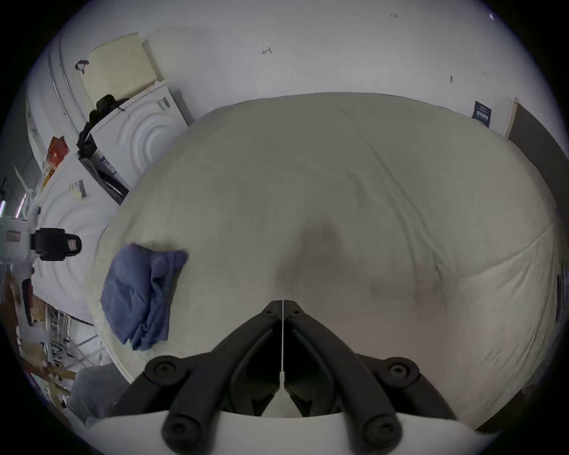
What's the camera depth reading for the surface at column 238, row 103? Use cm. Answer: I'd say 76.0 cm.
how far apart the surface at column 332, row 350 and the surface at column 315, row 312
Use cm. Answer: It's about 11.2 cm.
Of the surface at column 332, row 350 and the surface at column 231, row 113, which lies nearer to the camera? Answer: The surface at column 332, row 350 is nearer.
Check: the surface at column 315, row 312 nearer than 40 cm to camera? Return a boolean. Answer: true
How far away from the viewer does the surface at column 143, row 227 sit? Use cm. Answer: Maybe 31.3 cm.
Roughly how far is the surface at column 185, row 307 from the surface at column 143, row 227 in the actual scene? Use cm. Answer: Roughly 26.3 cm.
